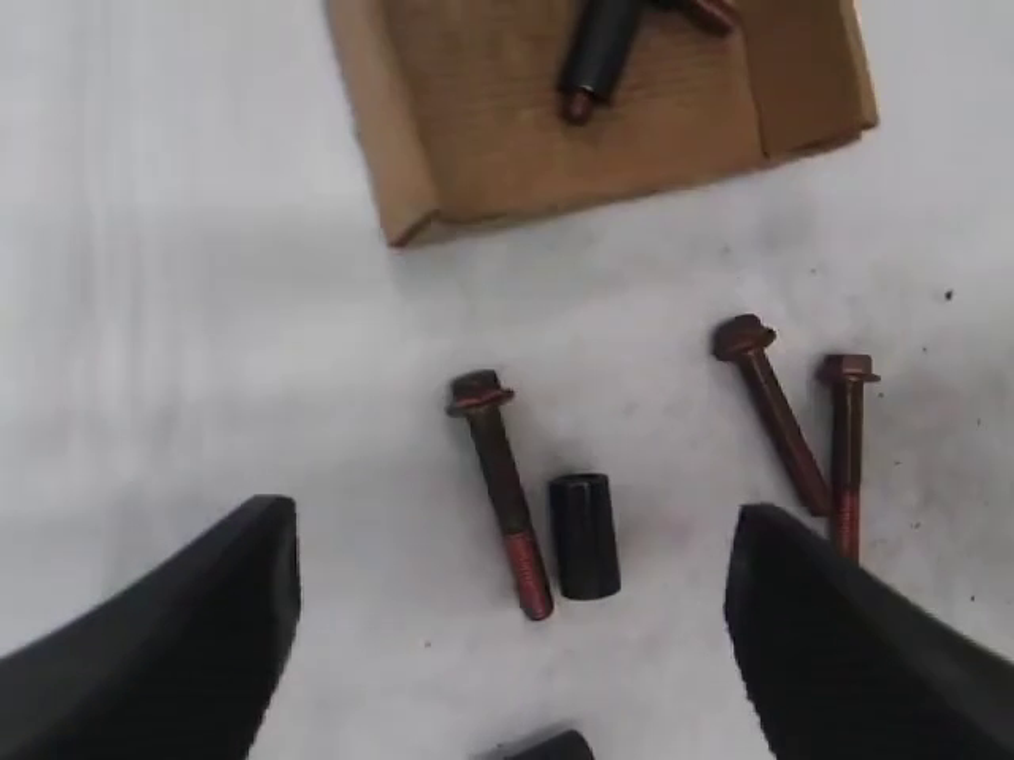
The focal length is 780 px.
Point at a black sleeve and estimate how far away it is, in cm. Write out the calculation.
Pixel: (583, 534)
Edge pixels: (575, 473), (591, 599)
Apparent size = √((591 - 575)² + (599 - 473)²) = 127 px
True size ≈ 3.5 cm
Distance = focal length × true size / apparent size = 780 × 3.5 / 127 = 21.5 cm
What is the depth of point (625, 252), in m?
0.250
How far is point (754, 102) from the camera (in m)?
0.271
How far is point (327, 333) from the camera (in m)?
0.215
